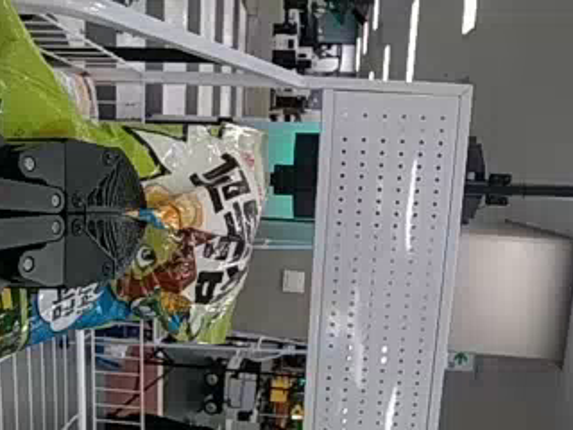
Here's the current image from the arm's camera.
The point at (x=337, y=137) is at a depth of twenty-one inches.
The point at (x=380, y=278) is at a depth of twenty-one inches.
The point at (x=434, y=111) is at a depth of twenty inches.
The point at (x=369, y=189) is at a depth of twenty-one inches.
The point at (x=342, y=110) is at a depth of twenty inches.
